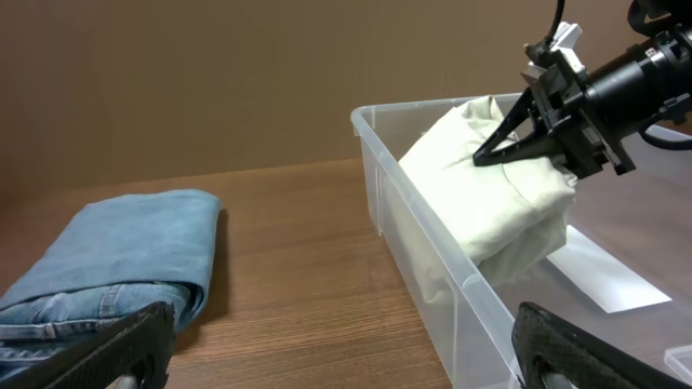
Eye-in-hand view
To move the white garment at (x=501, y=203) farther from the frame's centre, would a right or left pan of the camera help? left
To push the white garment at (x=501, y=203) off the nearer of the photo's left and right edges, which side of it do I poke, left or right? left
